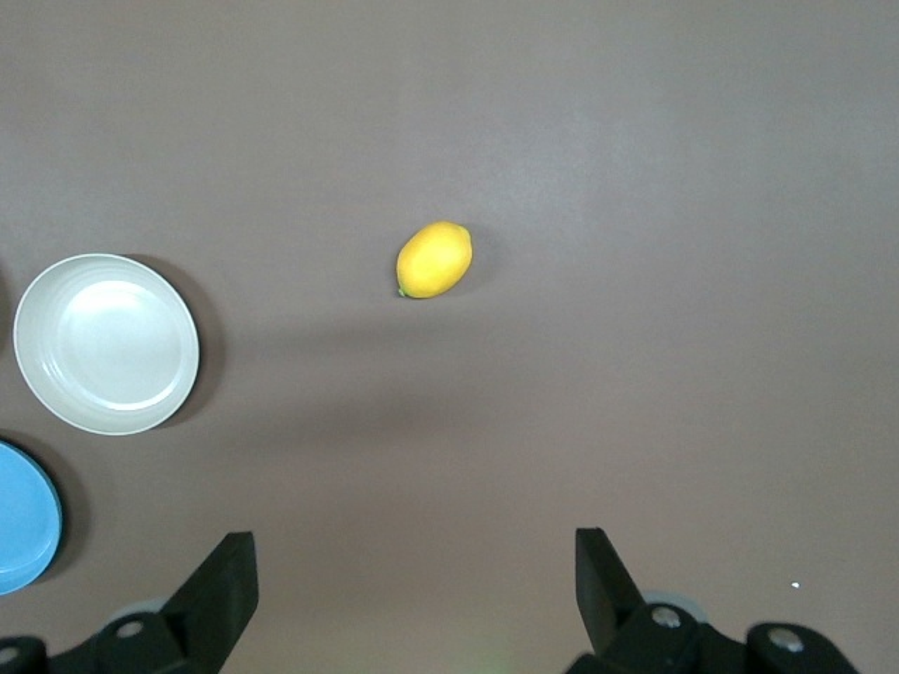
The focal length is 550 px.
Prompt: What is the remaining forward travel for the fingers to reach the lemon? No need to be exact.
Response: 37 cm

